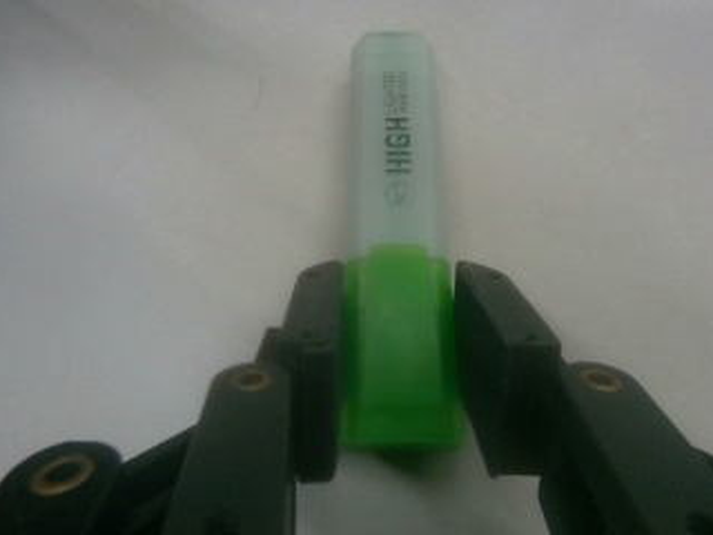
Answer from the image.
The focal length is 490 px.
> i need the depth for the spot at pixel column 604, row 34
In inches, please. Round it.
~7 in
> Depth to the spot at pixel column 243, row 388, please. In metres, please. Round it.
~0.07 m
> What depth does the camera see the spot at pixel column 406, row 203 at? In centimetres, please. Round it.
~10 cm
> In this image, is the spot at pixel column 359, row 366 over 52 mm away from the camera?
Yes
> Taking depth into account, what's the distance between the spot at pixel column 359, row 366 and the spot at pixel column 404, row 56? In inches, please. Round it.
~4 in
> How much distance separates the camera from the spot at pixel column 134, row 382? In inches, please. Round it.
~4 in
